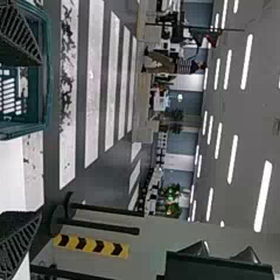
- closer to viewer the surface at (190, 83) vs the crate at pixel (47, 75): the crate at pixel (47, 75)
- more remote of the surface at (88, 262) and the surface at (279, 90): the surface at (279, 90)
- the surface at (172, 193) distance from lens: 10.97 m
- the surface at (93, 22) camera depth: 3.14 m
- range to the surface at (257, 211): 4.23 m
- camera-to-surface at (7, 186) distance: 0.62 m
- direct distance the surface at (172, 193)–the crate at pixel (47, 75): 10.90 m
